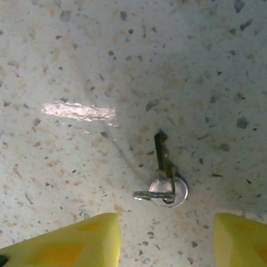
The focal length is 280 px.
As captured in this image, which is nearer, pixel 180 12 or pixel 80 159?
pixel 180 12

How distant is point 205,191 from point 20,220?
89mm

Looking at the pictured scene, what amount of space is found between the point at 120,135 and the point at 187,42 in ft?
0.129

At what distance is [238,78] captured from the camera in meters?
0.077

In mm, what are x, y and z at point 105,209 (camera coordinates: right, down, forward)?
(-11, 31, 117)

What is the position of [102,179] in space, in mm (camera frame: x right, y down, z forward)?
(-12, 18, 110)

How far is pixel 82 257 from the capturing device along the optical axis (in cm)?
6.7

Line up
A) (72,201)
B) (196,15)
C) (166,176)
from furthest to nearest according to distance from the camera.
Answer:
(72,201)
(166,176)
(196,15)

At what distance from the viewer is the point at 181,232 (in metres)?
0.112

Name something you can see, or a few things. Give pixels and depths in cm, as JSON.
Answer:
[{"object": "key", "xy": [162, 163], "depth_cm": 9.7}]

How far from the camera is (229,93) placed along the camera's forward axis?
0.262 ft

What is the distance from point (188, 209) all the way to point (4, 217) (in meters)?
0.089

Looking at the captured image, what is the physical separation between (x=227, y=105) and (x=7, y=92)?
0.077 meters

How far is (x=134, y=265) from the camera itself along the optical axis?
12.9 cm

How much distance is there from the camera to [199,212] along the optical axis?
104mm

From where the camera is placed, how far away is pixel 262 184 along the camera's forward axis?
9.1 cm

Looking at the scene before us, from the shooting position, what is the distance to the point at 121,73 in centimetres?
8.7

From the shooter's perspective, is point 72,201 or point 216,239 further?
point 72,201
